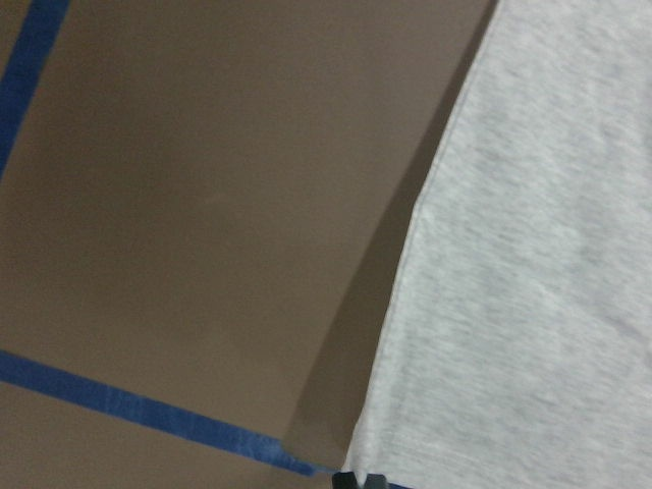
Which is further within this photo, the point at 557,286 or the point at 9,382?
the point at 557,286

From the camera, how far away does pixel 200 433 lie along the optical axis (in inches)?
6.59

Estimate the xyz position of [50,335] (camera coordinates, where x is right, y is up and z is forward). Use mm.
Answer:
(-91, -29, 156)

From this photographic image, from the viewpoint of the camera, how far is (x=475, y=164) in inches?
6.62

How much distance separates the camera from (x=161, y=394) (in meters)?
0.164

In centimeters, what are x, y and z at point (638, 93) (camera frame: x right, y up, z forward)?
(11.6, 5.8, 17.6)

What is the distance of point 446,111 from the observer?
0.163 meters

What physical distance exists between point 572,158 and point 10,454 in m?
0.224

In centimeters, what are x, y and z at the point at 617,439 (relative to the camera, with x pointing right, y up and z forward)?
(12.0, -7.9, 19.3)

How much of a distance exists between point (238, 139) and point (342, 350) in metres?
0.082

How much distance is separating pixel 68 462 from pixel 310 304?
0.099m

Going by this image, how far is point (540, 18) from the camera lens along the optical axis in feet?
0.536

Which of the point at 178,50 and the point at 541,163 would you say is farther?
the point at 541,163

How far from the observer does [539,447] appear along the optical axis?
0.619ft

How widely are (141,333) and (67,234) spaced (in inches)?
1.56

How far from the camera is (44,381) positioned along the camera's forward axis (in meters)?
0.157

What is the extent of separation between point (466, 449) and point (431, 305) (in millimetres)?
61

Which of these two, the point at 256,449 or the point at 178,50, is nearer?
the point at 178,50

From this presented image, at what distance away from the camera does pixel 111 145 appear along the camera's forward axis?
0.493ft

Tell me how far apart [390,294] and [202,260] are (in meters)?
0.067

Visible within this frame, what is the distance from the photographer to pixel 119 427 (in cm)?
16.3
